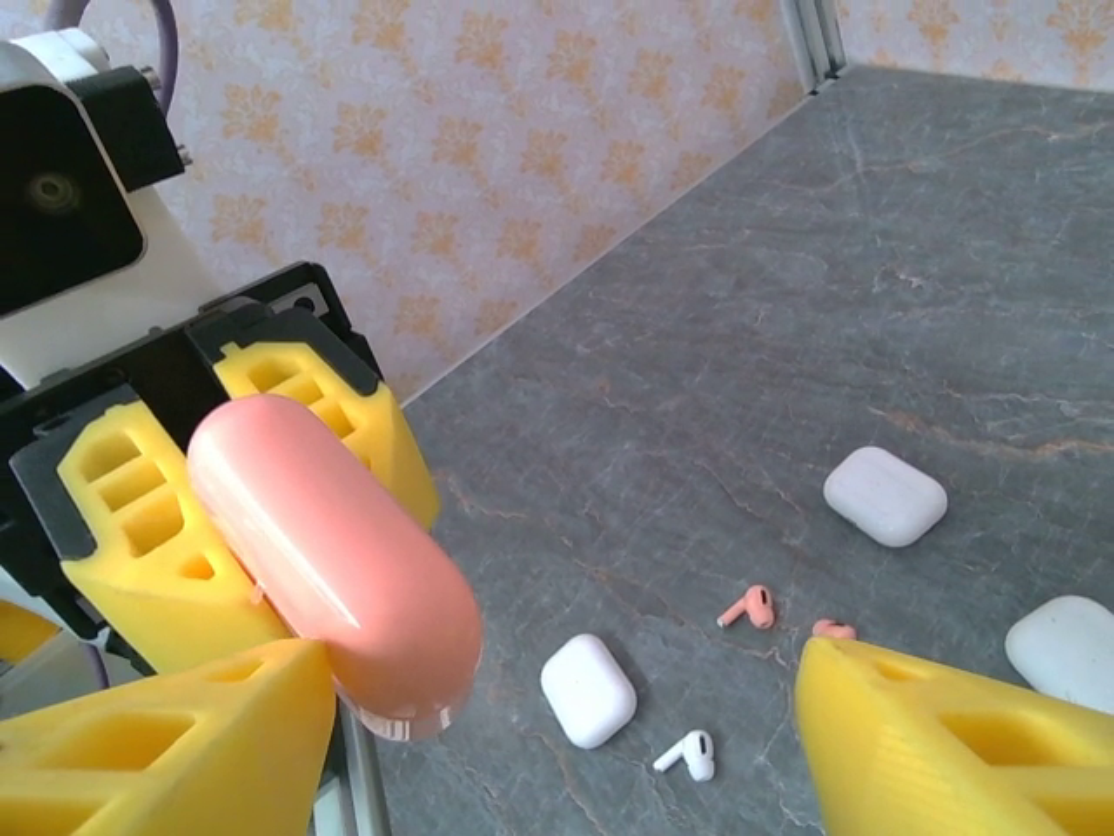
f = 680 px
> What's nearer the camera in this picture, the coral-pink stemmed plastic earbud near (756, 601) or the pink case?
pink case
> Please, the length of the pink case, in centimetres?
5.9
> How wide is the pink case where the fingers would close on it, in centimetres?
2.2
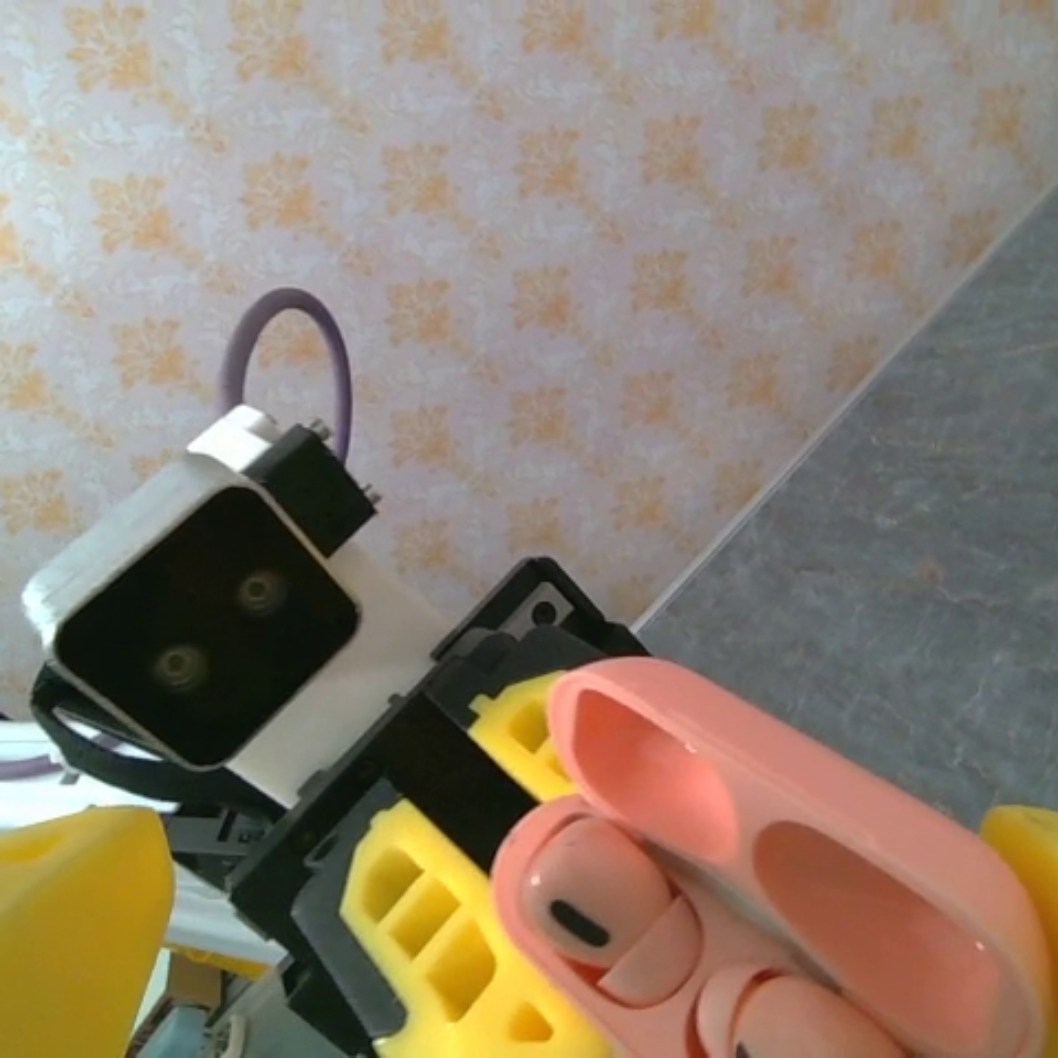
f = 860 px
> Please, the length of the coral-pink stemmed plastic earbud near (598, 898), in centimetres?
2.0
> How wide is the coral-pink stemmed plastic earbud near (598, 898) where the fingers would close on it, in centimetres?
1.3
